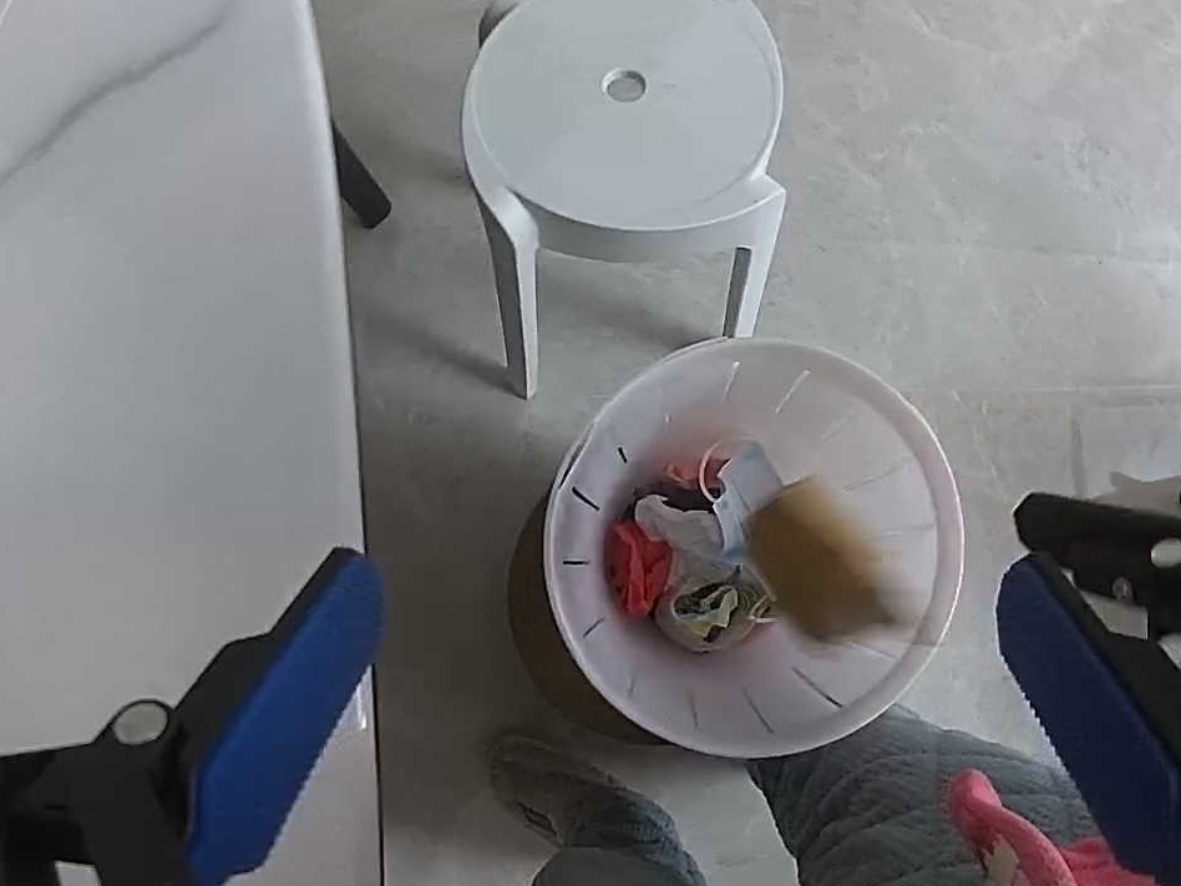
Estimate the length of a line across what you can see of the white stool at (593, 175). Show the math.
Real size ≈ 24.1 cm
Opposite edges: (477, 199), (775, 138)
Size in the image = √((775 - 477)² + (199 - 138)²) = 304 px
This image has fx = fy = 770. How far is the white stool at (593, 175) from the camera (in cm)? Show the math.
Depth = focal length × real size / size in the image = 770 × 24.1 / 304 = 61.0 cm
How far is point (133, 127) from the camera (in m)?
0.23
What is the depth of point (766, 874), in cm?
81.5
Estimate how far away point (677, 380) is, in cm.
47.0
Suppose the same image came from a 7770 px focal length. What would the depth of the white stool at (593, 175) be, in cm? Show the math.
Depth = focal length × real size / size in the image = 7770 × 24.1 / 304 = 616.0 cm
